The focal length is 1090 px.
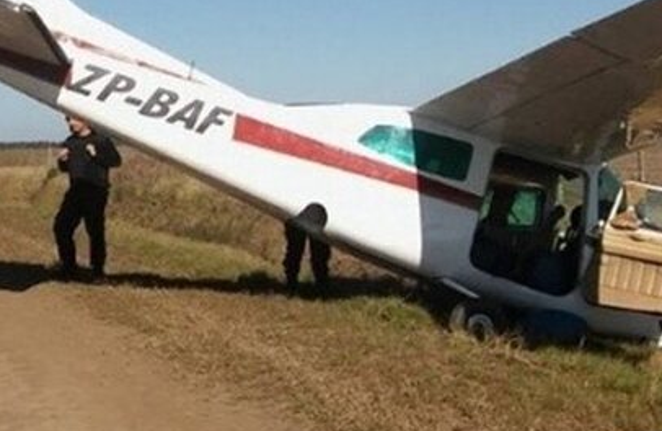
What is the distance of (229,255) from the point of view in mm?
16281

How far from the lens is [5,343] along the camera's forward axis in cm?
908

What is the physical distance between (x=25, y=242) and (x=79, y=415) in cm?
1168

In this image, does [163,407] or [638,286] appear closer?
[163,407]

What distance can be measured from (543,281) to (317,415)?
191 inches

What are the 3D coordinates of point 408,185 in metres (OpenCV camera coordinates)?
(0.80, -0.31, 11.11)

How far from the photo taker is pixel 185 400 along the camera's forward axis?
7155 mm

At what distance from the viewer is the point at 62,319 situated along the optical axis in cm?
1015

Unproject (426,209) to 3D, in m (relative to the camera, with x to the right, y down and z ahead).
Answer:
(0.97, -0.06, 11.05)

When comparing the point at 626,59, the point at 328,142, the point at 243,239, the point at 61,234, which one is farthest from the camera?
the point at 243,239

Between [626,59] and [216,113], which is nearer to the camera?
[626,59]

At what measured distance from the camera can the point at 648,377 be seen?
824cm

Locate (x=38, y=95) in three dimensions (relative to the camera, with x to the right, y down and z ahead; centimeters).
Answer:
(-292, -120, 1109)

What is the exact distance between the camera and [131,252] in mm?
16573

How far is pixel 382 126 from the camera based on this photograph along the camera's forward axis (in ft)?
36.7

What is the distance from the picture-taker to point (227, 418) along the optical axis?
6.74m

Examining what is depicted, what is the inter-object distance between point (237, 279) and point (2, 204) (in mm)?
18065

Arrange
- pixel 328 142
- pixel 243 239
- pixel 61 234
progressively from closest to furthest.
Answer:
pixel 328 142
pixel 61 234
pixel 243 239

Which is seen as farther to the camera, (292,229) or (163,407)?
(292,229)

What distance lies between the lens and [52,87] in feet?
36.3

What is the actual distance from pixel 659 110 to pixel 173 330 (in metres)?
5.07

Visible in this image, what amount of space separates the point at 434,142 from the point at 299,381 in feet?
14.3

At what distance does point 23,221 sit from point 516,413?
18.2 meters
